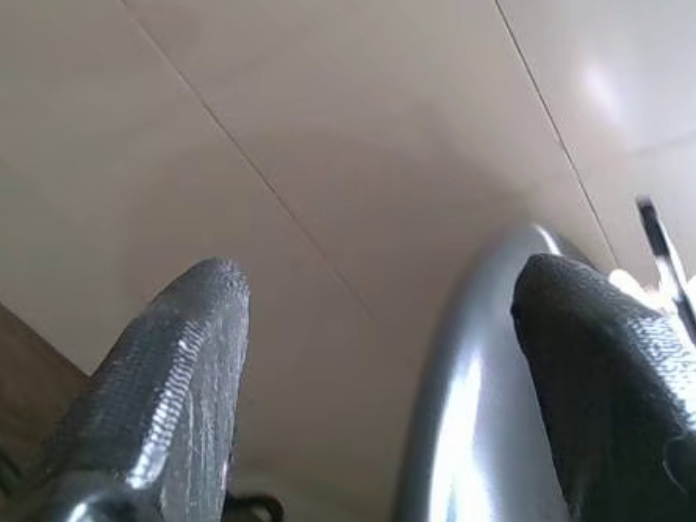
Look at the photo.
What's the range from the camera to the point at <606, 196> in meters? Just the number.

0.489

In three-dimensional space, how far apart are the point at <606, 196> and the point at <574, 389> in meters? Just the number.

0.448

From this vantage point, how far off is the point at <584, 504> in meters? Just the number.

0.077

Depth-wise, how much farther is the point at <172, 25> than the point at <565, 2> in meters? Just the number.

0.070

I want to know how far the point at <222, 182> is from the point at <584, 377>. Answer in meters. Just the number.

0.515

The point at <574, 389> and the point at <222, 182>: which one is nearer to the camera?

point at <574, 389>

